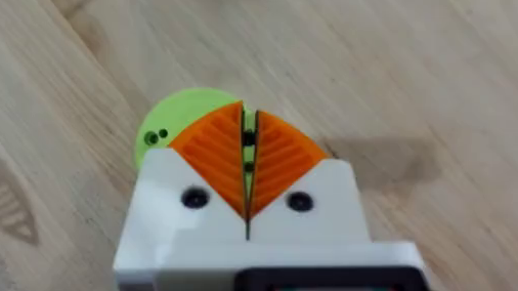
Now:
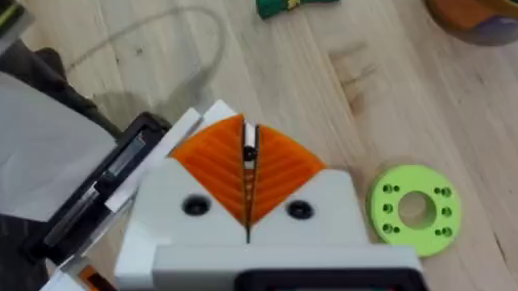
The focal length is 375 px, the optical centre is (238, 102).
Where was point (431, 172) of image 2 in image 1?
[204, 90]
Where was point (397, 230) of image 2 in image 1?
hidden
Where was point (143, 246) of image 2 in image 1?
on the gripper
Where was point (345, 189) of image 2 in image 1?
on the gripper
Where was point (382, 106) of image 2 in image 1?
[128, 25]
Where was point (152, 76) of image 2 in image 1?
out of view
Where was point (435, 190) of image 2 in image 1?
hidden
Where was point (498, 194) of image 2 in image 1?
[315, 89]
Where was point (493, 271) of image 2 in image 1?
hidden
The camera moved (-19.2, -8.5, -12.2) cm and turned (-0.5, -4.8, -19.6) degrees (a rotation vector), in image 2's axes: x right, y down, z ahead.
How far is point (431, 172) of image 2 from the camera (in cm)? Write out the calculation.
Same point in image 1: (204, 90)
Lens distortion: small
Without the rotation = (204, 90) rotated by (0.5, 4.8, 19.6) degrees = (241, 81)
Parallax in x = 241 - 431 = -190 px
Pixels from centre = 241 - 238 = 3 px
Depth = (focal length * move right - pixels from centre * move ahead) / parallax = (375 * (-19.2) - 3 * (-12.2)) / (-190) = (-7200 - (-36.6)) / (-190) = -7163.4 / (-190) = 37.7 cm
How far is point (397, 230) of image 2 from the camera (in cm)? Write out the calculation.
Same point in image 1: hidden, so can't triangulate
Depth by eye ~ 37.3 cm
